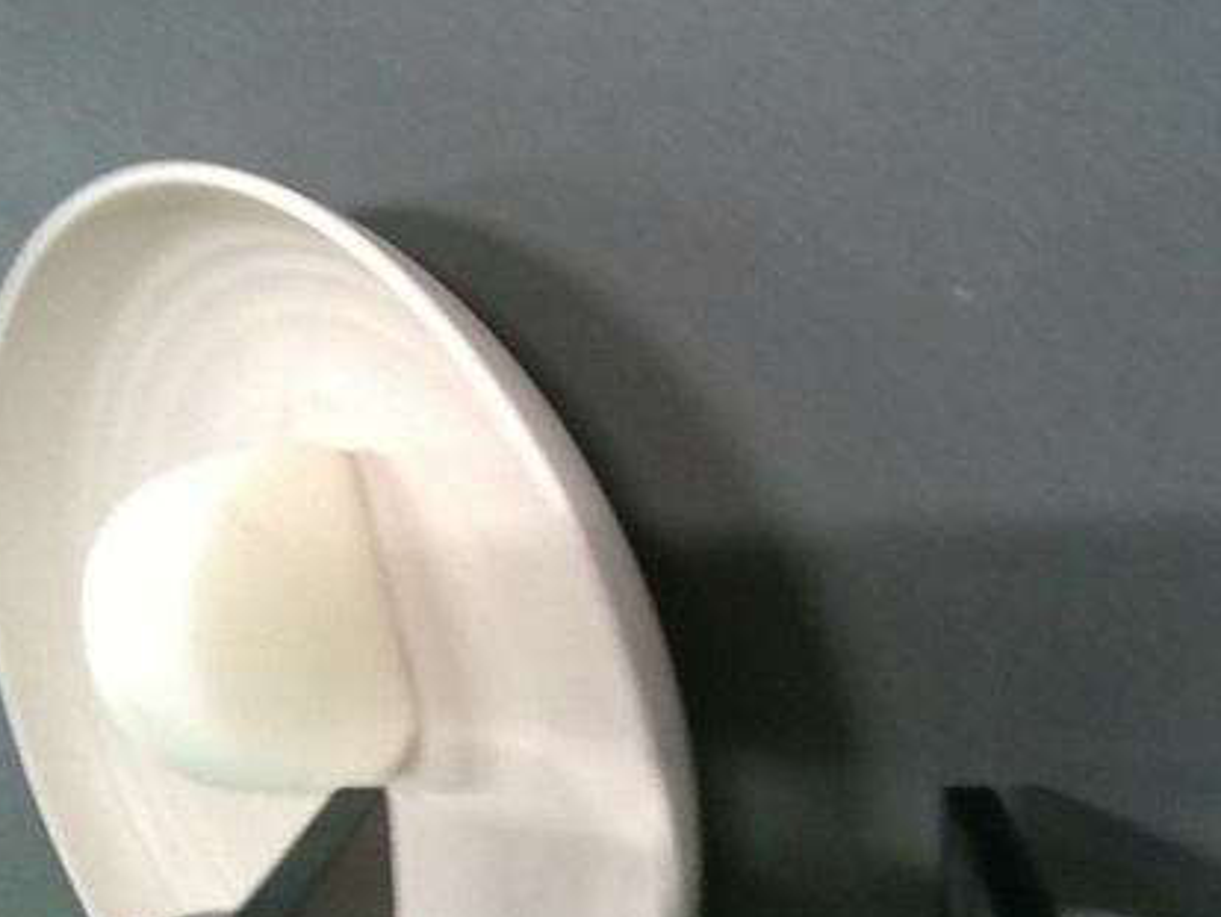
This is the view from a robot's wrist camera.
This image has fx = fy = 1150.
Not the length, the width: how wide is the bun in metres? Around 0.052 m, I'd say.
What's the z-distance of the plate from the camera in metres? It's about 0.193 m away.
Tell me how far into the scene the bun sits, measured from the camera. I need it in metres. I'd say 0.187 m.
